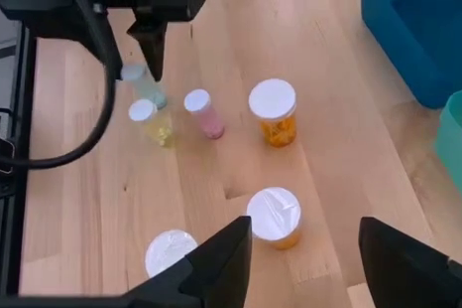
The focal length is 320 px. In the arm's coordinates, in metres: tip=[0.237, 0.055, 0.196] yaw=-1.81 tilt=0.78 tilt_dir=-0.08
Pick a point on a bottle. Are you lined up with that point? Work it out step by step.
Bottle: at (197, 104)
Where the gripper would land if lowered straight down: (327, 288)
Gap right in the image ≈ -0.114 m
Gap up in the image ≈ 0.168 m
Image right, in the arm's axes = (cos(yaw), sin(yaw)) = (cos(-1.81), sin(-1.81)) = (-0.237, -0.972)
Image up, in the arm's axes = (-sin(yaw), cos(yaw)) = (0.972, -0.237)
Move = gap right × image right + gap up × image up = -0.114 × (-0.237, -0.972) + 0.168 × (0.972, -0.237) = (0.190, 0.071) m
New position = tip + move = (0.237, 0.055) + (0.190, 0.071) = (0.427, 0.126) m
Length of the move = √(0.190² + 0.071²) = 0.203 m
Lined up (within 0.02 m)? 0.203 ≥ 0.02, so no
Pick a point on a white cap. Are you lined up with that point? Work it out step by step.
White cap: at (273, 94)
Where the gripper would land if lowered straight down: (327, 288)
Gap right in the image ≈ -0.039 m
Gap up in the image ≈ 0.171 m
Image right, in the arm's axes = (cos(yaw), sin(yaw)) = (cos(-1.81), sin(-1.81)) = (-0.237, -0.972)
Image up, in the arm's axes = (-sin(yaw), cos(yaw)) = (0.972, -0.237)
Move = gap right × image right + gap up × image up = -0.039 × (-0.237, -0.972) + 0.171 × (0.972, -0.237) = (0.175, -0.003) m
New position = tip + move = (0.237, 0.055) + (0.175, -0.003) = (0.412, 0.052) m
Length of the move = √(0.175² + (-0.003)²) = 0.175 m
Lined up (within 0.02 m)? 0.175 ≥ 0.02, so no
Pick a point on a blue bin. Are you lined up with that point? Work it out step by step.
Blue bin: at (453, 45)
Where the gripper would land if lowered straight down: (327, 288)
Gap right in the image ≈ 0.167 m
Gap up in the image ≈ 0.273 m
Image right, in the arm's axes = (cos(yaw), sin(yaw)) = (cos(-1.81), sin(-1.81)) = (-0.237, -0.972)
Image up, in the arm's axes = (-sin(yaw), cos(yaw)) = (0.972, -0.237)
Move = gap right × image right + gap up × image up = 0.167 × (-0.237, -0.972) + 0.273 × (0.972, -0.237) = (0.226, -0.227) m
New position = tip + move = (0.237, 0.055) + (0.226, -0.227) = (0.463, -0.172) m
Length of the move = √(0.226² + (-0.227)²) = 0.320 m
Lined up (within 0.02 m)? 0.320 ≥ 0.02, so no
